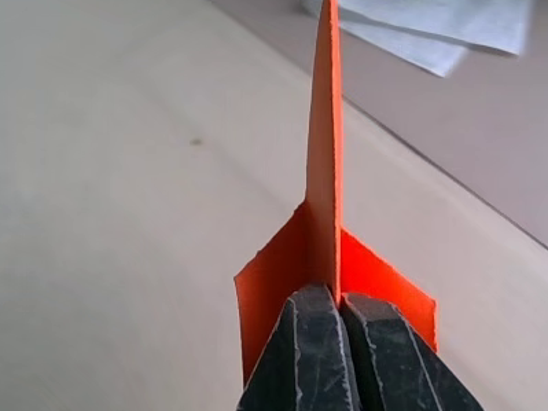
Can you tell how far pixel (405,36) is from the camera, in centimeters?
~26.9 centimeters.

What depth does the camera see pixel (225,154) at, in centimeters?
~23.6 centimeters.

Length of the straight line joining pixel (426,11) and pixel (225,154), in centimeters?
~13.1 centimeters.

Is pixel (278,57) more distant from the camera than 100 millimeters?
Yes.

